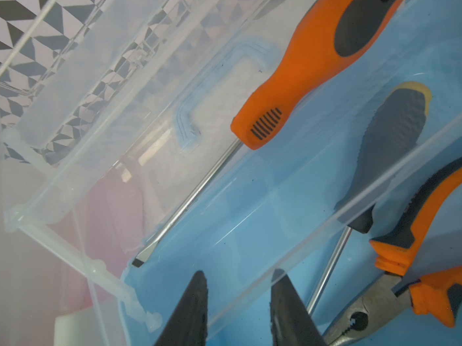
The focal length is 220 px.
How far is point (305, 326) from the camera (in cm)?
6.3
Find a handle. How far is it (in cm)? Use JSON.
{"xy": [353, 10], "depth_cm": 8.4}
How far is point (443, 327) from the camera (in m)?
0.124
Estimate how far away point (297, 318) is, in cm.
6.5
